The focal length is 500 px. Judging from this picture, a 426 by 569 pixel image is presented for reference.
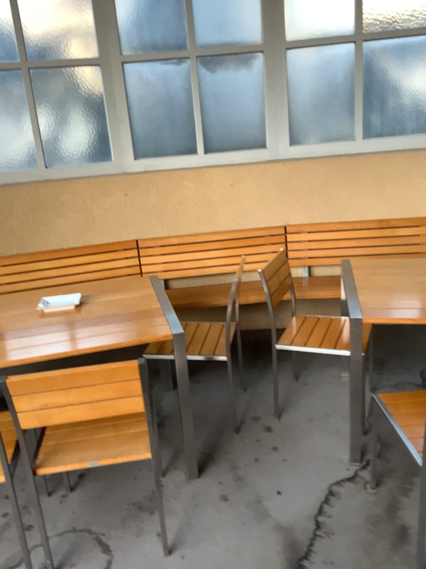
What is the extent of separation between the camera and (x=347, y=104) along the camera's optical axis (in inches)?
138

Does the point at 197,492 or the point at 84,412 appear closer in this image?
the point at 84,412

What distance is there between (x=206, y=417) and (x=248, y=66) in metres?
2.39

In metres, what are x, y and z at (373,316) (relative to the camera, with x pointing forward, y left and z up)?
(2.15, -0.69, -0.13)

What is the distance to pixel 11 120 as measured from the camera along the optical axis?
3374 millimetres

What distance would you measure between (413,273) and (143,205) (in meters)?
1.88

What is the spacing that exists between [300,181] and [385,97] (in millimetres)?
822

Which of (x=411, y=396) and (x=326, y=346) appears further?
(x=326, y=346)

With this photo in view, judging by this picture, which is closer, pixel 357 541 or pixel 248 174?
pixel 357 541

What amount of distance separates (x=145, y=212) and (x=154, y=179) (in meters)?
0.24

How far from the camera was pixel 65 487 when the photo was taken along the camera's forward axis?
228 cm

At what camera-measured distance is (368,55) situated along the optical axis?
3.40m

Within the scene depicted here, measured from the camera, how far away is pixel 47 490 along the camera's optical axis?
2.27 metres

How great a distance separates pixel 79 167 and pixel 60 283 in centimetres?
86

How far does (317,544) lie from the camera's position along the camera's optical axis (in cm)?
192

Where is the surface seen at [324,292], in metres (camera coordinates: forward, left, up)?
(3.44, -0.77, -0.05)

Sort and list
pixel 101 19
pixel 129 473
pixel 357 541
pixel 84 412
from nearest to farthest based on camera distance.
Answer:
pixel 84 412
pixel 357 541
pixel 129 473
pixel 101 19

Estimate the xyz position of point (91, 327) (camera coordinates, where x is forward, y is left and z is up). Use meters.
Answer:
(2.18, 0.53, -0.19)

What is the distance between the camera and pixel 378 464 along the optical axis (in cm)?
230

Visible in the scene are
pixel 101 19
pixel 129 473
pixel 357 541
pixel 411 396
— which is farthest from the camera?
pixel 101 19

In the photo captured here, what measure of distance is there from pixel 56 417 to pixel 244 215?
2.30 meters

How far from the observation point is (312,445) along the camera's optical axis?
247 cm

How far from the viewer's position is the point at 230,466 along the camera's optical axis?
2.37 meters
